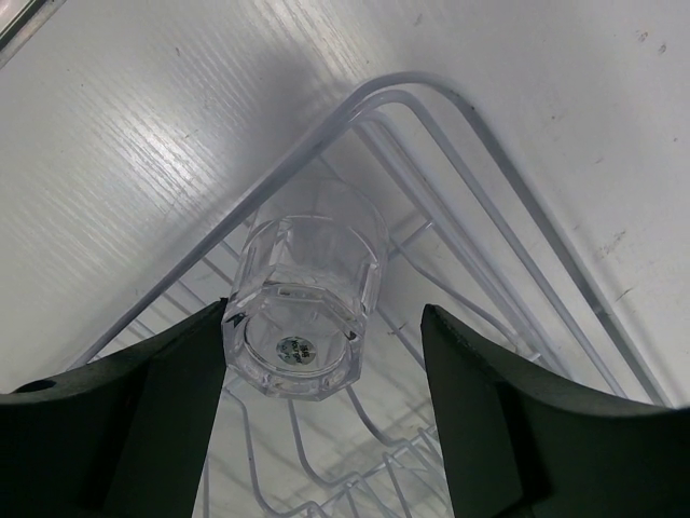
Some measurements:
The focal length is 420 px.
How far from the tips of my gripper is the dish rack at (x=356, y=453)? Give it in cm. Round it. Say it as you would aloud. eighteen centimetres
